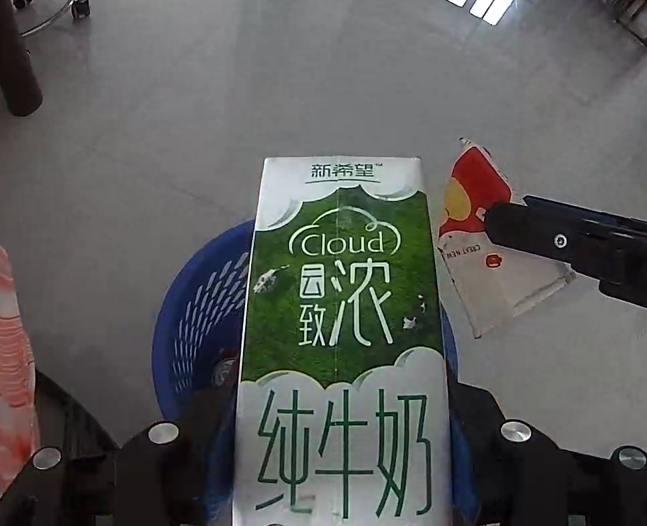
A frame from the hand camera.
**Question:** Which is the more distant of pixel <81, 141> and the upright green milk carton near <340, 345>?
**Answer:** pixel <81, 141>

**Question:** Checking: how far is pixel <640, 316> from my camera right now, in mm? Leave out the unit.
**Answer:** 822

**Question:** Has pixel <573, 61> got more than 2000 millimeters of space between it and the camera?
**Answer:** no

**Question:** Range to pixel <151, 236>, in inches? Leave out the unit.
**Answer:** 22.7

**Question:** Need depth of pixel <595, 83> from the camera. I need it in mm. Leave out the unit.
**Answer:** 1380

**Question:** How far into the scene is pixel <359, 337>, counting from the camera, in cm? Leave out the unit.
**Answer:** 9.0

